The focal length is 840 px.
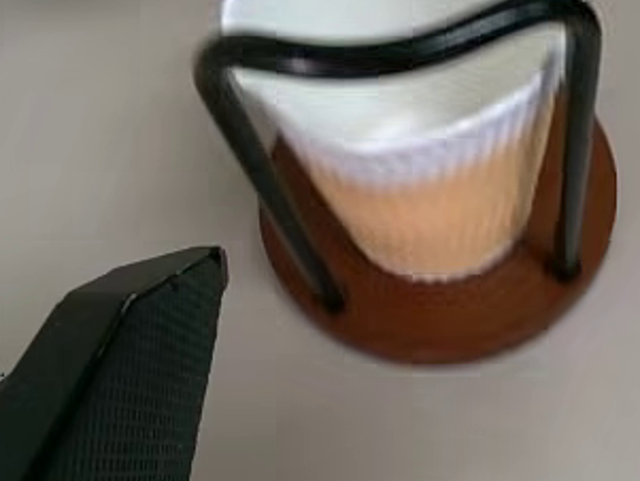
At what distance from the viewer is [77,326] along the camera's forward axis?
77 millimetres

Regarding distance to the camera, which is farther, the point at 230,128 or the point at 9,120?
the point at 9,120

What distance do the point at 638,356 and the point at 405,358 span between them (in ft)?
0.202

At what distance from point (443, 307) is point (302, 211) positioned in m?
0.049

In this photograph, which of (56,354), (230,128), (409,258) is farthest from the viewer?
(409,258)

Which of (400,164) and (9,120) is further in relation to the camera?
(9,120)

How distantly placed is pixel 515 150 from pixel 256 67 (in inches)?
2.50

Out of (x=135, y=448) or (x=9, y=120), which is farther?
(x=9, y=120)

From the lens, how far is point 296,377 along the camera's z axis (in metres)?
0.230

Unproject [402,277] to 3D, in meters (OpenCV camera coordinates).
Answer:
(0.022, 0.010, 0.223)

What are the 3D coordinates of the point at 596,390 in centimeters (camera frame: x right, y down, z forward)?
(7.2, 3.9, 21.3)

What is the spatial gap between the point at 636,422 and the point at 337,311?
82mm

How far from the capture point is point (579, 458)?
0.208m

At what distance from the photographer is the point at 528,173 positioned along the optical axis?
7.21 inches

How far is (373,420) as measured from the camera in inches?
8.74

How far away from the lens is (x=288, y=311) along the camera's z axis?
0.783ft

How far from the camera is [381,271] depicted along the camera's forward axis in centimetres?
22.5

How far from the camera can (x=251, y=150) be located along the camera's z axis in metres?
0.160

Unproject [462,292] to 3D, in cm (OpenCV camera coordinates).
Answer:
(3.7, 1.4, 21.8)

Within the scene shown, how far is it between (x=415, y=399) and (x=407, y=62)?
124mm

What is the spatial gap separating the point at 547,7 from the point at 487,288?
107 mm

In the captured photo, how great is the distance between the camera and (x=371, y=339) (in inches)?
8.57

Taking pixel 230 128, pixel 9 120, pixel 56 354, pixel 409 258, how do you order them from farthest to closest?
pixel 9 120, pixel 409 258, pixel 230 128, pixel 56 354
